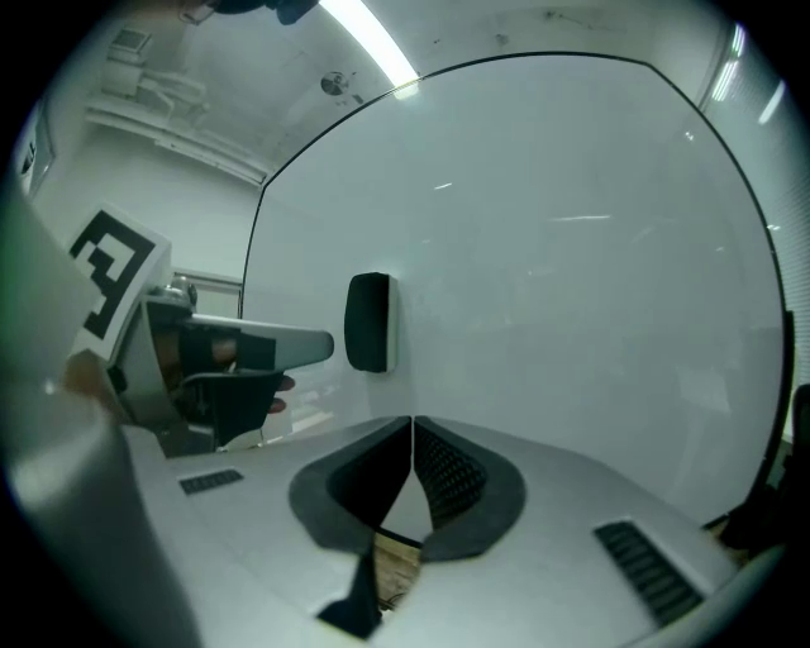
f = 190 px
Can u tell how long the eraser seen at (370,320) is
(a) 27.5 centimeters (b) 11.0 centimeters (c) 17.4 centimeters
b

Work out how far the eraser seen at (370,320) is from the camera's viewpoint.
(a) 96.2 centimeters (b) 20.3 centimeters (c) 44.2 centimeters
b

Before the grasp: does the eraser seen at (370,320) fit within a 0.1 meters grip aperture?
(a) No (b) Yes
b

